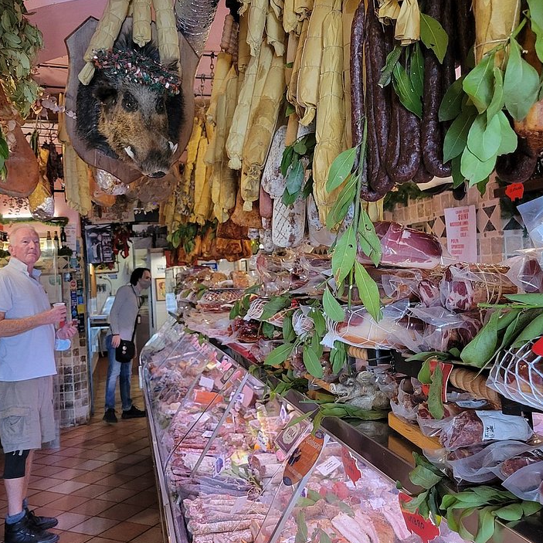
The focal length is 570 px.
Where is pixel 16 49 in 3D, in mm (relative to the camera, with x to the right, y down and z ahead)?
(-1247, -1085, 2793)

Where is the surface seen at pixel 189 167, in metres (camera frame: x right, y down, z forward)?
(-0.75, -0.95, 5.20)

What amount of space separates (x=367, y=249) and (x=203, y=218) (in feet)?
8.70

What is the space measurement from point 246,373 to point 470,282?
2.19m

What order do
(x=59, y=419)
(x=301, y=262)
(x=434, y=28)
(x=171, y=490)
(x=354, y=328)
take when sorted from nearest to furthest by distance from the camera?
(x=434, y=28) < (x=354, y=328) < (x=301, y=262) < (x=171, y=490) < (x=59, y=419)

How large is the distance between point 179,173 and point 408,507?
18.0 feet

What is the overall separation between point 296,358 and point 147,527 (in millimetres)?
3262

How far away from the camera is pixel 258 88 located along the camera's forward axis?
7.17ft

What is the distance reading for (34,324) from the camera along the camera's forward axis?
4.28 metres

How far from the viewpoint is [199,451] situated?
11.4 feet

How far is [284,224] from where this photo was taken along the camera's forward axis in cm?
208

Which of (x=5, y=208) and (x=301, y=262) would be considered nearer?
(x=301, y=262)

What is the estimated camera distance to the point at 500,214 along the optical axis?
4.79 m

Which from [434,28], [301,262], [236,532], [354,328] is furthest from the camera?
[236,532]

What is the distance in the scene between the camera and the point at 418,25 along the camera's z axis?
3.59ft

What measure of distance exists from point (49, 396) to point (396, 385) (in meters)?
3.72

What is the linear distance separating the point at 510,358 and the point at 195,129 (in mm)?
4305

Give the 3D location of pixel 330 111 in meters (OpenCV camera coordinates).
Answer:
(0.16, -0.44, 1.55)

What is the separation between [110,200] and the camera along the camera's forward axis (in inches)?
201

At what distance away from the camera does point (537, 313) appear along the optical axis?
0.91 metres

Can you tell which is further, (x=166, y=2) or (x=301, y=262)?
(x=166, y=2)

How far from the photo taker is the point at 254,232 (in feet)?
8.75

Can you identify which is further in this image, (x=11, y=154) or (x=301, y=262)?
(x=11, y=154)
